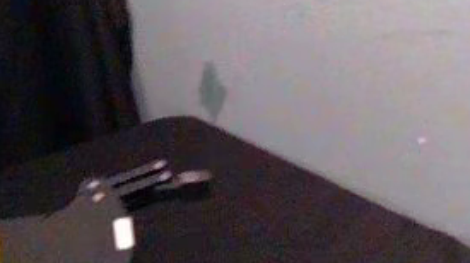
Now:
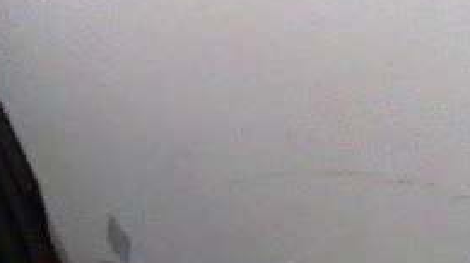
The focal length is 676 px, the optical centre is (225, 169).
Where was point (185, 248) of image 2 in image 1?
[291, 109]
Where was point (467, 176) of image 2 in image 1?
out of view
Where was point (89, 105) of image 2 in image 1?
out of view
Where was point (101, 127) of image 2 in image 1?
out of view
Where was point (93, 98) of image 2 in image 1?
out of view
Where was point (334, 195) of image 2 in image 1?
out of view
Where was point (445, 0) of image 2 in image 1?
out of view
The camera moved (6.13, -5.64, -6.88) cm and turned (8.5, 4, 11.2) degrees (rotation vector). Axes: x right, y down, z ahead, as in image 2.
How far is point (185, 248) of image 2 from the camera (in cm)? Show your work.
In image 1: (291, 109)
Lens distortion: small
With the camera's turn undone = (291, 109) rotated by (-8.5, -4, -11.2) degrees = (241, 202)
Parallax in x = 241 - 185 = 56 px
Pixels from centre = 241 - 225 = 16 px
Depth = (focal length * move right - pixels from centre * move ahead) / parallax = (676 * 6.13 - 16 * (-6.88)) / 56 = (4143.88 - (-110.08)) / 56 = 4253.96 / 56 = 76.0 cm
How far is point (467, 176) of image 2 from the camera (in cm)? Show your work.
In image 1: out of view, so can't triangulate
Depth by eye: about 43.8 cm
